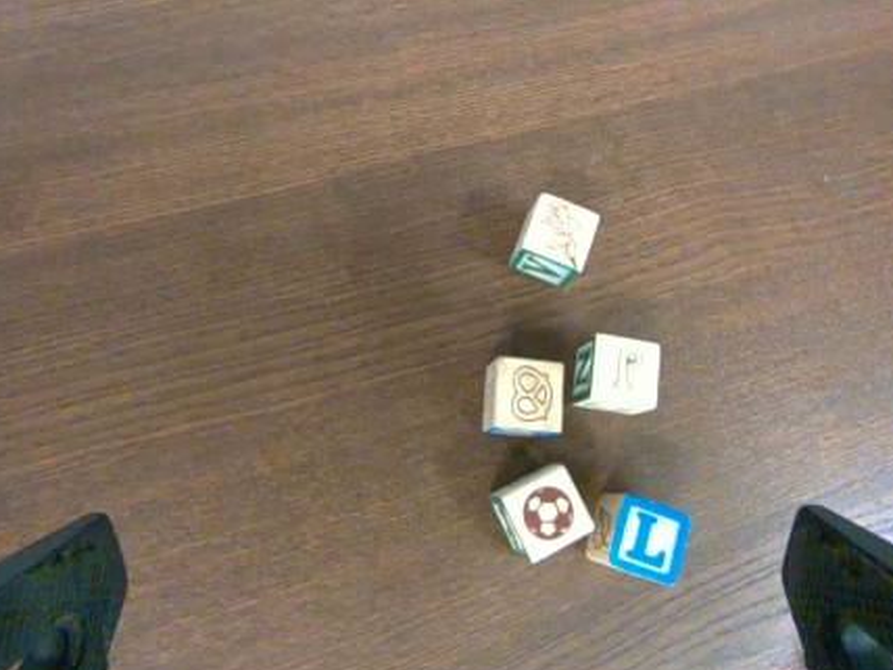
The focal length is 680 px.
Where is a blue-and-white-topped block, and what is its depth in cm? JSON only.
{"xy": [639, 537], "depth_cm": 28.1}
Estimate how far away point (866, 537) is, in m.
0.084
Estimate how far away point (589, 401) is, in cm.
30.1
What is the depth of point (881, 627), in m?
0.074
